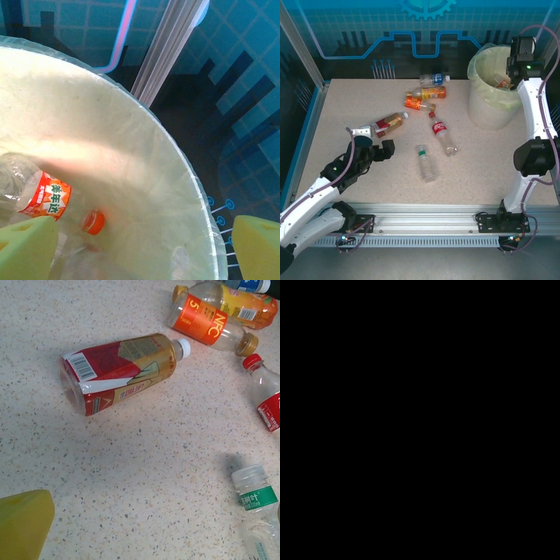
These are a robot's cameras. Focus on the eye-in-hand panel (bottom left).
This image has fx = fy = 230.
[request] how much sideways and how much vertical for the gripper to target the red label at pixel (122, 373)
Measure in millimetres.
[reply] left 50 millimeters; up 3 millimeters
[request] How far in front of the end effector tip, along its axis, is the red label at pixel (122, 373) (millimetres)?
[reply] 184 millimeters
